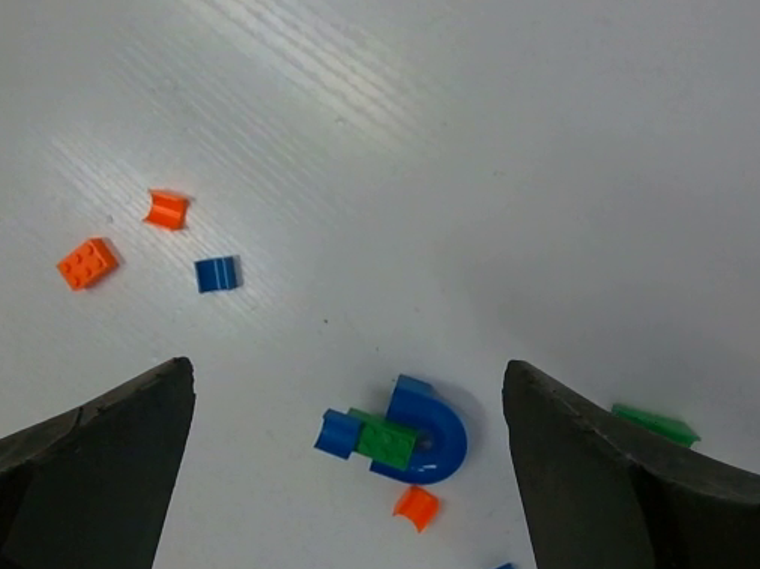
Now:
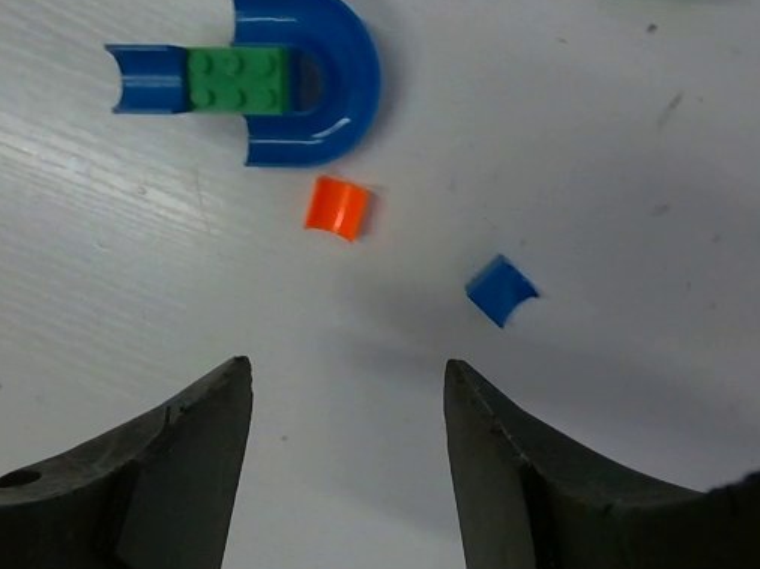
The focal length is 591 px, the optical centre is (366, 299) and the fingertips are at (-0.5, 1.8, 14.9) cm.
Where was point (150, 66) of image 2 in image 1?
[341, 426]
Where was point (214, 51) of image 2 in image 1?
[378, 425]
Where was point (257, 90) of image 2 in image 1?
[395, 454]
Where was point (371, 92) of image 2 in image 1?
[459, 454]
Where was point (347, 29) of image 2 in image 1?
[452, 420]
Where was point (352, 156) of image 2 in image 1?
[434, 478]
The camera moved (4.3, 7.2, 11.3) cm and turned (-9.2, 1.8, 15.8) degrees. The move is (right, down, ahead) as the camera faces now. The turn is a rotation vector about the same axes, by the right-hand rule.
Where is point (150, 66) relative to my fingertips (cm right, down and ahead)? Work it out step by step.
In image 1: (341, 426)
Lens distortion: small
With the camera's turn undone = (341, 426) rotated by (9.2, -1.8, -15.8) degrees = (345, 335)
Shift in y = 335 - 66 = 269 px
Pixels from centre = 335 - 299 = 36 px
Depth = (focal length * move down - pixels from centre * move ahead) / shift = (591 * 7.2 - 36 * 11.3) / 269 = (4255.2 - 406.8) / 269 = 3848.4 / 269 = 14.3 cm
Right of the camera = (x - centre x) * depth / focal length = (150 - 366) * 14.3 / 591 = -5.2 cm
Down from the camera = (y - centre y) * depth / focal length = (66 - 299) * 14.3 / 591 = -5.6 cm
Offset = (right, down, depth) - fingertips = (-5.2, -5.6, 14.3) - (-0.5, 1.8, 14.9) = (-4.7, -7.4, -0.6) cm
If I closed now, would that point be between the fingertips? no
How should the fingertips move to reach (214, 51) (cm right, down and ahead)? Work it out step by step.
In image 1: (378, 425)
Lens distortion: small
With the camera's turn undone = (378, 425) rotated by (9.2, -1.8, -15.8) degrees = (380, 324)
Shift in y = 324 - 51 = 273 px
Pixels from centre = 324 - 299 = 25 px
Depth = (focal length * move down - pixels from centre * move ahead) / shift = (591 * 7.2 - 25 * 11.3) / 273 = (4255.2 - 282.5) / 273 = 3972.7 / 273 = 14.6 cm
Right of the camera = (x - centre x) * depth / focal length = (214 - 366) * 14.6 / 591 = -3.8 cm
Down from the camera = (y - centre y) * depth / focal length = (51 - 299) * 14.6 / 591 = -6.1 cm
Offset = (right, down, depth) - fingertips = (-3.8, -6.1, 14.6) - (-0.5, 1.8, 14.9) = (-3.3, -7.9, -0.3) cm
If I closed now, would that point be between the fingertips? no
